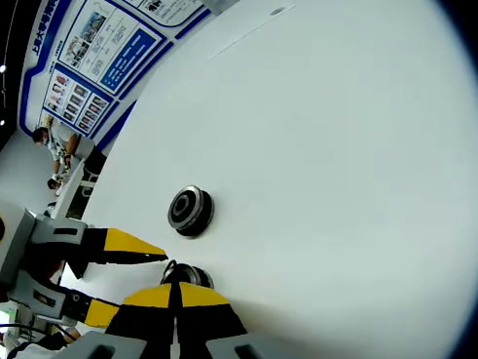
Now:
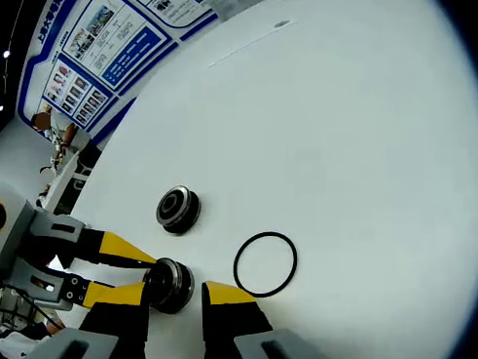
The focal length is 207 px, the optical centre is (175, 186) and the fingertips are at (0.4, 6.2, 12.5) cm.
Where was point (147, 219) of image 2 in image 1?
[159, 223]
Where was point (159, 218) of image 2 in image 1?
[171, 221]
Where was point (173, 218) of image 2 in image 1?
[187, 220]
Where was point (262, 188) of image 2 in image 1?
[274, 183]
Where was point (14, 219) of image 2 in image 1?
[13, 229]
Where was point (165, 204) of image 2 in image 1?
[177, 206]
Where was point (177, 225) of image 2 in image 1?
[191, 228]
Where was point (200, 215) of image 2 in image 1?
[214, 215]
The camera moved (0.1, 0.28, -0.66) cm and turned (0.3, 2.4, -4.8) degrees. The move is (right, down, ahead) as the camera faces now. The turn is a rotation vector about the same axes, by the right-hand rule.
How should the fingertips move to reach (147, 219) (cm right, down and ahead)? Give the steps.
Match in image 1: (159, 223)
Lens distortion: small
Without the rotation = (159, 223) rotated by (-0.3, -2.4, 4.8) degrees = (147, 222)
Parallax in y = 222 - 219 = 3 px, too small to triangulate
Depth by eye: about 24.2 cm
Right of the camera = (x - centre x) * depth / focal length = (147 - 175) * 24.2 / 207 = -3.3 cm
Down from the camera = (y - centre y) * depth / focal length = (219 - 186) * 24.2 / 207 = 3.9 cm
From the fingertips = (right, down, depth) - fingertips = (-3.3, 3.9, 24.2) - (0.4, 6.2, 12.5) = (-3.7, -2.3, 11.7) cm
Would the fingertips close on that exact spot? no
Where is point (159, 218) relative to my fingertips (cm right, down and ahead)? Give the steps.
Match in image 1: (171, 221)
Lens distortion: small
Without the rotation = (171, 221) rotated by (-0.3, -2.4, 4.8) degrees = (159, 221)
Parallax in y = 221 - 218 = 3 px, too small to triangulate
Depth by eye: about 19.3 cm
Right of the camera = (x - centre x) * depth / focal length = (159 - 175) * 19.3 / 207 = -1.5 cm
Down from the camera = (y - centre y) * depth / focal length = (218 - 186) * 19.3 / 207 = 3.0 cm
From the fingertips = (right, down, depth) - fingertips = (-1.5, 3.0, 19.3) - (0.4, 6.2, 12.5) = (-1.9, -3.2, 6.8) cm
Would the fingertips close on that exact spot? no
